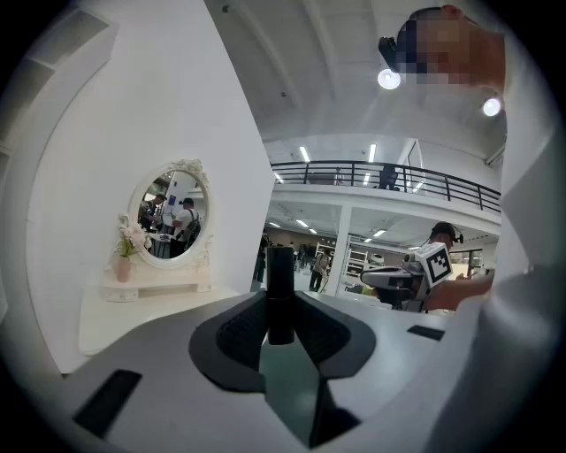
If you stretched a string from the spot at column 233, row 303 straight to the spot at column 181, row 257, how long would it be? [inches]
37.0

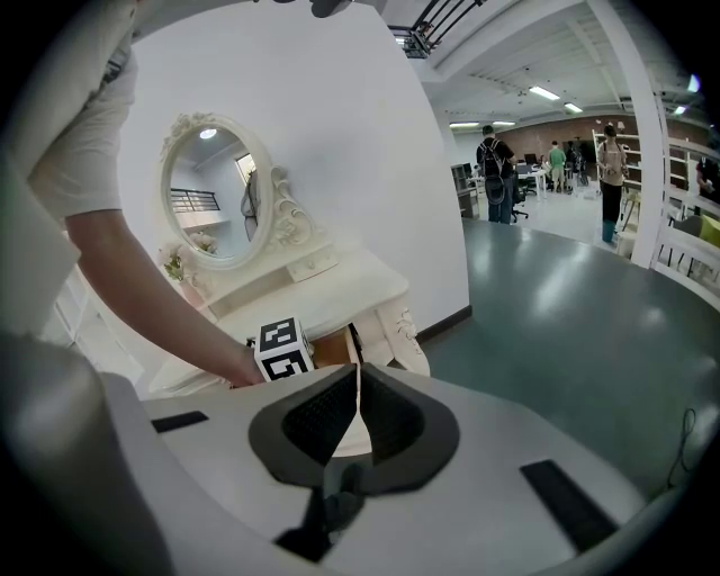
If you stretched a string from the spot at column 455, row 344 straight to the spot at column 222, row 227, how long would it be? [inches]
53.6

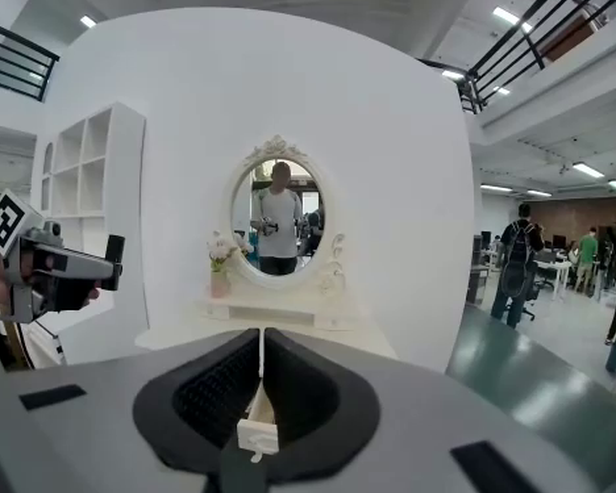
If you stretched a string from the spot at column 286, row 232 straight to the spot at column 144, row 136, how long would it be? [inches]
42.6

